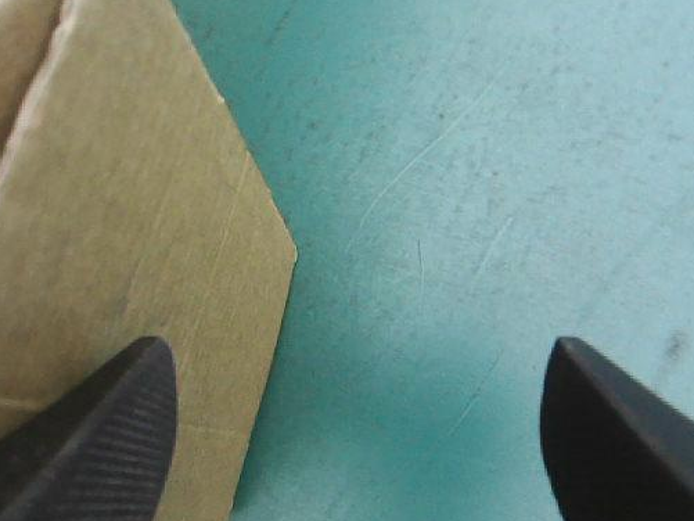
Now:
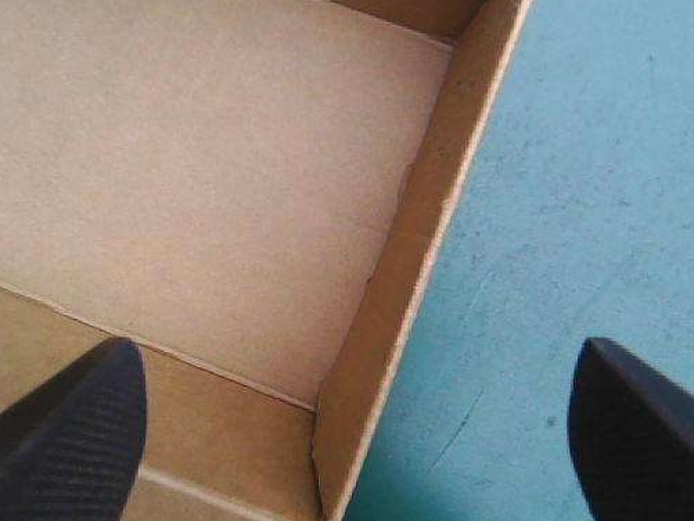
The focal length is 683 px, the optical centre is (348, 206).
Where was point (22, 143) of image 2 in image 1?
hidden
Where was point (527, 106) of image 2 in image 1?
[554, 27]
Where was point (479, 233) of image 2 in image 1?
[497, 173]
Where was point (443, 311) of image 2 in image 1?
[453, 262]
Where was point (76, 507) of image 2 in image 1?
on the gripper
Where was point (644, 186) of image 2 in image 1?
out of view
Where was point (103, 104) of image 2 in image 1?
hidden
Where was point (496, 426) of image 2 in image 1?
[515, 399]
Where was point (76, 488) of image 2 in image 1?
on the gripper
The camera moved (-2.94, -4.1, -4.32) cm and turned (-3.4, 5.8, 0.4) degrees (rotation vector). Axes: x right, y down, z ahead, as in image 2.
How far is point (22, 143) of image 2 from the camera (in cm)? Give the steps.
Same point in image 1: hidden, so can't triangulate
Depth by eye ≈ 31.5 cm
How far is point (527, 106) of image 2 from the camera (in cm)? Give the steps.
Same point in image 1: (554, 27)
Lens distortion: small
Without the rotation = (554, 27) rotated by (3.4, -5.8, -0.4) degrees = (482, -13)
Parallax in y = -13 − 106 = -119 px
Pixels from centre = -13 − 206 = -219 px
Depth = (focal length × move down − pixels from centre × move ahead) / parallax = (683 × (-4.1) − (-219) × (-4.32)) / (-119) = (-2800.3 − 946.08) / (-119) = -3746.38 / (-119) = 31.5 cm
